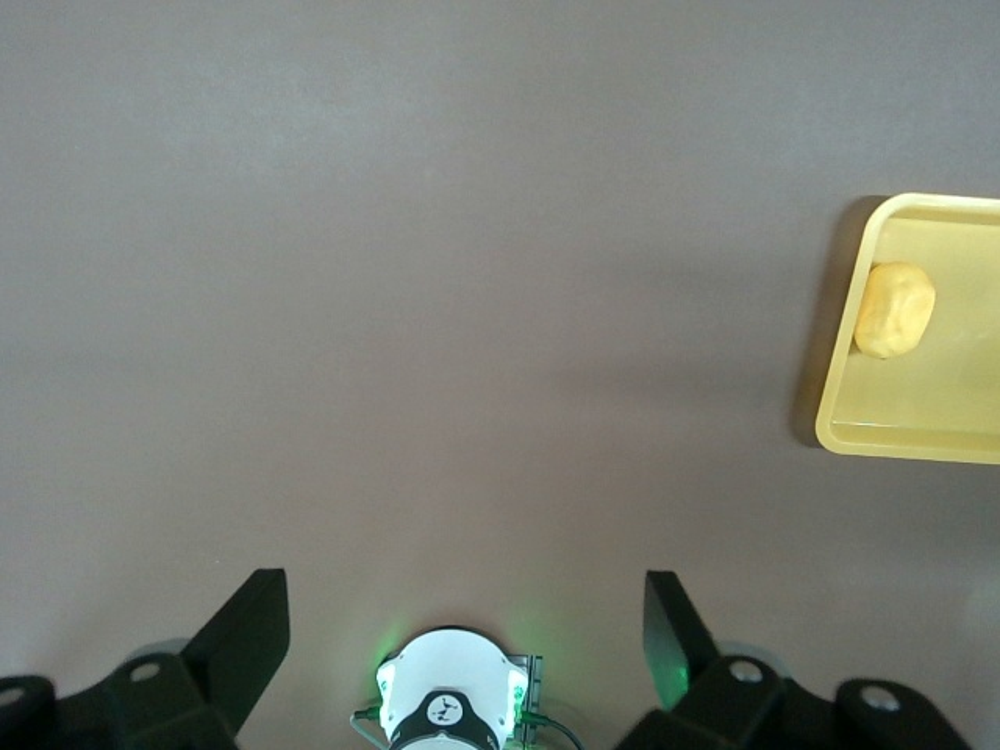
| range to the potato | 552 millimeters |
| the potato major axis length | 90 millimeters |
